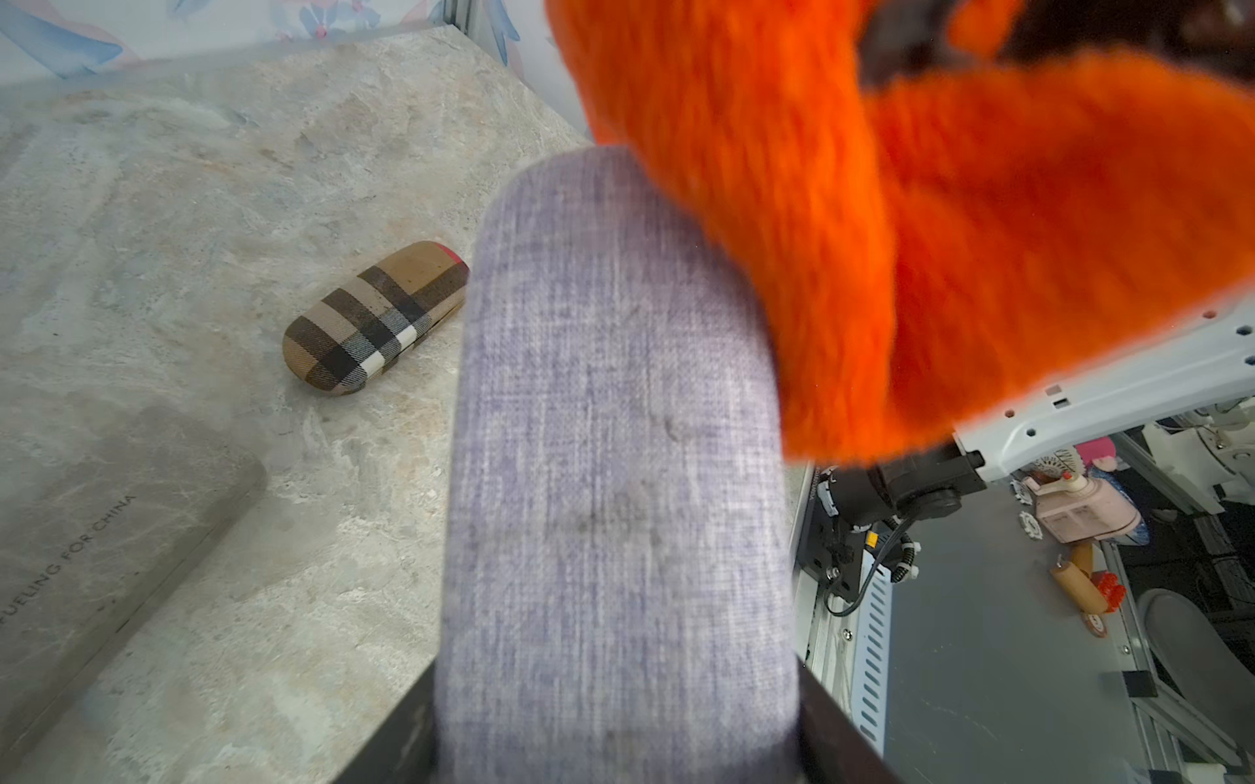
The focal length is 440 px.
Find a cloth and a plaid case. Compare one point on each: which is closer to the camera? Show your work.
Cloth: at (616, 657), depth ≈ 6.3 cm
Plaid case: at (350, 336), depth ≈ 31.3 cm
Comparison: 6.3 < 31.3
Answer: cloth
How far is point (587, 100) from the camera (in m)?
0.067
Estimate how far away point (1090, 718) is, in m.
0.513
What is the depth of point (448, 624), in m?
0.070
